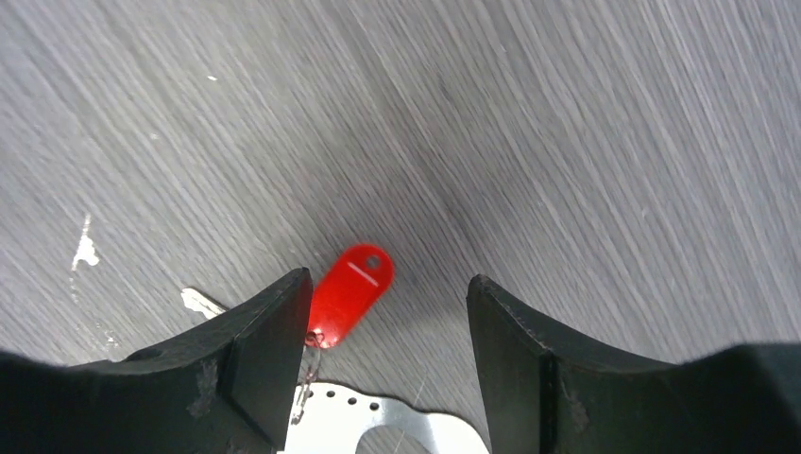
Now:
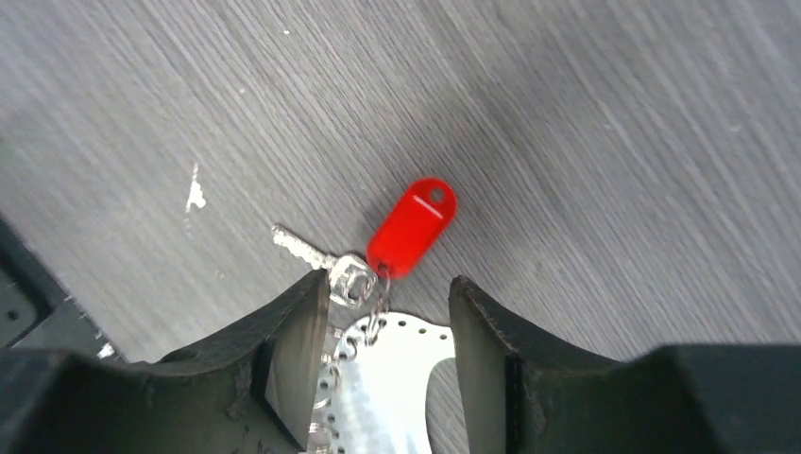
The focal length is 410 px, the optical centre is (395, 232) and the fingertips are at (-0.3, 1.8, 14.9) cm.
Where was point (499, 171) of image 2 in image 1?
[436, 240]
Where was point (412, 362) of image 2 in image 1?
[339, 432]
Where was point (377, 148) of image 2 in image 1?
[310, 209]
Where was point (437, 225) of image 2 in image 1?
[373, 292]
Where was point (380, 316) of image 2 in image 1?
[308, 388]
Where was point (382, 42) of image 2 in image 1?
[321, 101]
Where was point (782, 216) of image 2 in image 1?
[677, 289]
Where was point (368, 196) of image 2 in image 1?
[299, 260]
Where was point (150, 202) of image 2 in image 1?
[20, 258]
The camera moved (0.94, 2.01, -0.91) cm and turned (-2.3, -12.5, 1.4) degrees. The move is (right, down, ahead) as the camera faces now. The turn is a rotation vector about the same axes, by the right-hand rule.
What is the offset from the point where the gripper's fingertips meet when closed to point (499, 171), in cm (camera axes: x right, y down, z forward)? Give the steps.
Match in image 1: (436, 240)
Lens distortion: small
Without the rotation = (436, 240) rotated by (2.3, 12.5, -1.4) degrees = (530, 221)
Parallax in y = 221 − 171 = 50 px
Pixels from centre = 221 − 232 = -11 px
Depth = (focal length × move down − pixels from centre × move ahead) ÷ parallax = (410 × 2.01 − (-11) × (-0.91)) ÷ 50 = (824.1 − 10.01) ÷ 50 = 814.09 ÷ 50 = 16.3 cm
Right of the camera = (x − centre x) × depth ÷ focal length = (499 − 395) × 16.3 ÷ 410 = 4.1 cm
Down from the camera = (y − centre y) × depth ÷ focal length = (171 − 232) × 16.3 ÷ 410 = -2.4 cm
From the fingertips = (right, down, depth) − fingertips = (4.1, -2.4, 16.3) − (-0.3, 1.8, 14.9) = (4.4, -4.2, 1.4) cm
Would the fingertips close on that exact spot? no
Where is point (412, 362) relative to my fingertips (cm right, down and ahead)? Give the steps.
Match in image 1: (339, 432)
Lens distortion: small
Without the rotation = (339, 432) rotated by (2.3, 12.5, -1.4) degrees = (434, 411)
Parallax in y = 411 − 362 = 49 px
Pixels from centre = 411 − 232 = 179 px
Depth = (focal length × move down − pixels from centre × move ahead) ÷ parallax = (410 × 2.01 − 179 × (-0.91)) ÷ 49 = (824.1 − (-162.89)) ÷ 49 = 986.99 ÷ 49 = 20.1 cm
Right of the camera = (x − centre x) × depth ÷ focal length = (412 − 395) × 20.1 ÷ 410 = 0.8 cm
Down from the camera = (y − centre y) × depth ÷ focal length = (362 − 232) × 20.1 ÷ 410 = 6.4 cm
From the fingertips = (right, down, depth) − fingertips = (0.8, 6.4, 20.1) − (-0.3, 1.8, 14.9) = (1.1, 4.6, 5.2) cm
Would the fingertips close on that exact spot? no
